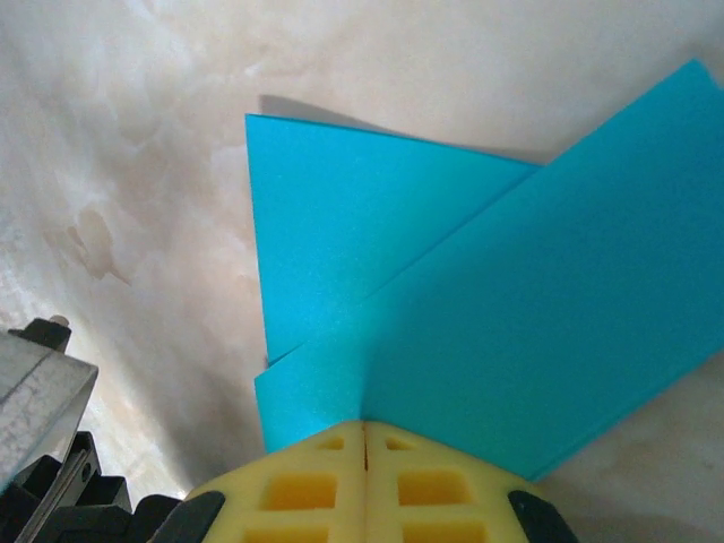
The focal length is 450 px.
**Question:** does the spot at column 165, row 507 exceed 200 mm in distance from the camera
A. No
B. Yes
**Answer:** A. No

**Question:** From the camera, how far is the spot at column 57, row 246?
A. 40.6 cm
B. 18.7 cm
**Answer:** B. 18.7 cm

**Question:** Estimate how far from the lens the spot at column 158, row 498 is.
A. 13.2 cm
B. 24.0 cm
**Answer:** A. 13.2 cm

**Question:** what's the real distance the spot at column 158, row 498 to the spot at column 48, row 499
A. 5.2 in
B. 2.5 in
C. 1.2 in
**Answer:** C. 1.2 in

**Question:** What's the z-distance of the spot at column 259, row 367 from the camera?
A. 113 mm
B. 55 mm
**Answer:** A. 113 mm

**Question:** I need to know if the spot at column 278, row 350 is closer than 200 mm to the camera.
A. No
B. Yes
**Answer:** B. Yes

